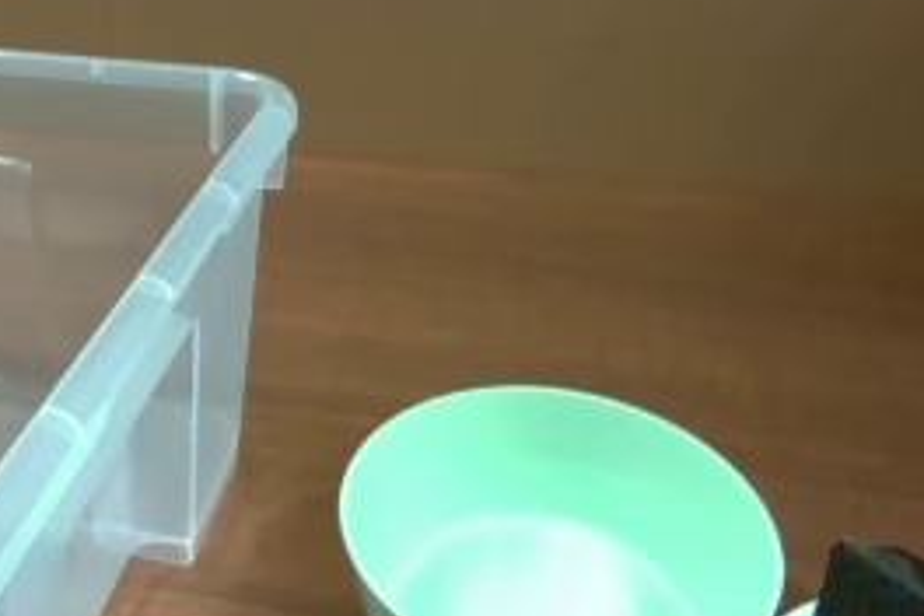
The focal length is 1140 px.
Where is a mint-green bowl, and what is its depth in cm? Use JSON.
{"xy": [558, 530], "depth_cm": 36.3}
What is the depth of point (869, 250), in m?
0.555
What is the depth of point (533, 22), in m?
0.595
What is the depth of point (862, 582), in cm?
8.9
